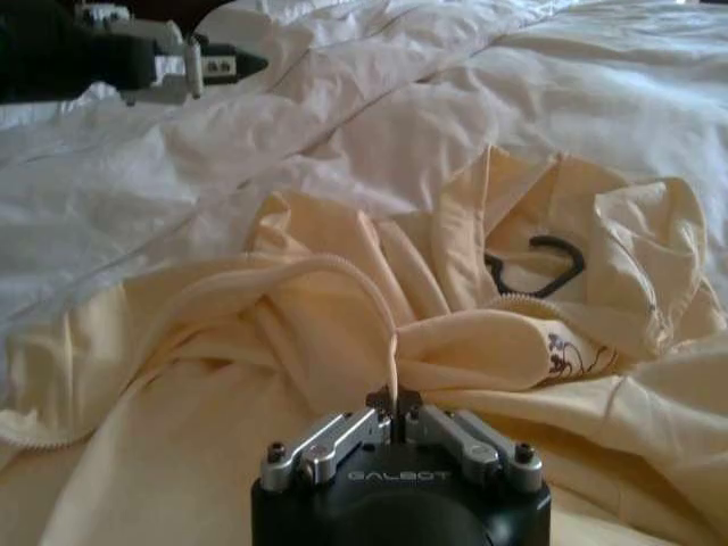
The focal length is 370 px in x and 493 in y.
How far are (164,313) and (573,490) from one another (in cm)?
33.5

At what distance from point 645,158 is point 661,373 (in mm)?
306

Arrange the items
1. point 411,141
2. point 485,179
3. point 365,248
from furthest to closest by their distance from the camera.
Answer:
point 411,141, point 485,179, point 365,248

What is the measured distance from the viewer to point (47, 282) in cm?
44.7

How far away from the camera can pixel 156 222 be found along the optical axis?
1.667 ft

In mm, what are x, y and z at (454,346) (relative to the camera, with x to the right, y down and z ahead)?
(63, 36, 271)

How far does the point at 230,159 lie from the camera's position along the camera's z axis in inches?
23.04

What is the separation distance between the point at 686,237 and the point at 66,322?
0.56m

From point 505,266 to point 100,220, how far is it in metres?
0.52

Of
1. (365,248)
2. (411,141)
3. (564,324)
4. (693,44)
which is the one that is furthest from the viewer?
(693,44)

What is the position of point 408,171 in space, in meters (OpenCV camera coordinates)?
(0.061, -0.124, 0.554)

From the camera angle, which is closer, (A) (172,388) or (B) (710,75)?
(A) (172,388)

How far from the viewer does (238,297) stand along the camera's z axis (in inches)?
13.28

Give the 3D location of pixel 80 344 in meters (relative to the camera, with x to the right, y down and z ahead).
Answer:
(-0.251, 0.041, 0.318)

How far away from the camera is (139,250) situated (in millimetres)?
484

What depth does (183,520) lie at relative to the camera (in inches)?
9.83

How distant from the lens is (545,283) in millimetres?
357

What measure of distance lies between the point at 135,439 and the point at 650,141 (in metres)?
0.66

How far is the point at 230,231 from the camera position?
490mm

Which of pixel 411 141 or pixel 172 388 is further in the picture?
pixel 411 141

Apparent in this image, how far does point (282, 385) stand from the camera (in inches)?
12.56

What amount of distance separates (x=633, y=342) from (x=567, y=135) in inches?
13.47

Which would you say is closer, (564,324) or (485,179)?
(564,324)
